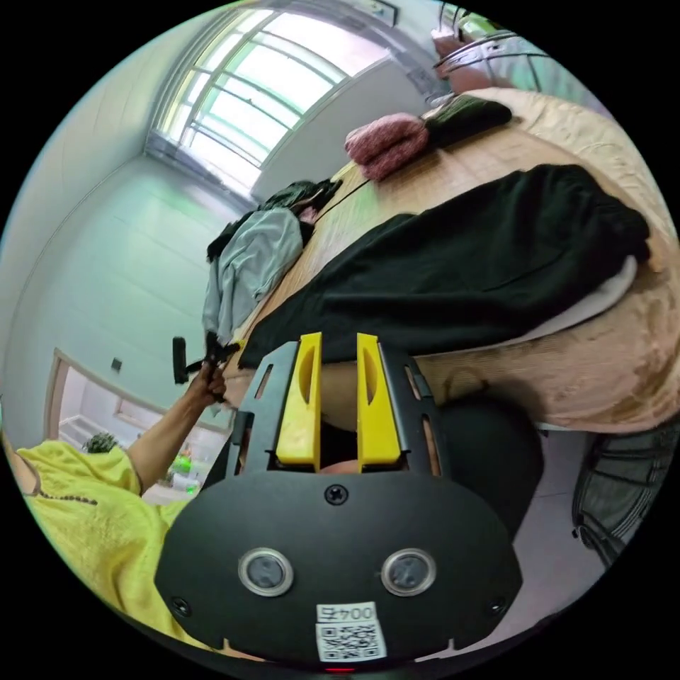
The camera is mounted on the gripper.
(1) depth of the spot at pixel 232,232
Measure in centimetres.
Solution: 115.2 centimetres
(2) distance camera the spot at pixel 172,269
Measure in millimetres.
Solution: 2210 millimetres
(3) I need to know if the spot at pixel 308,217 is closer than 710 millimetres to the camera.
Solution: no
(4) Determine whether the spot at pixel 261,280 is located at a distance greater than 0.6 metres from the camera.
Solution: yes
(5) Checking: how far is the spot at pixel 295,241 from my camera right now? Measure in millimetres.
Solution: 991 millimetres
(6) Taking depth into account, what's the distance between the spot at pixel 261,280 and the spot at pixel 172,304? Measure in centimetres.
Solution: 222.0 centimetres
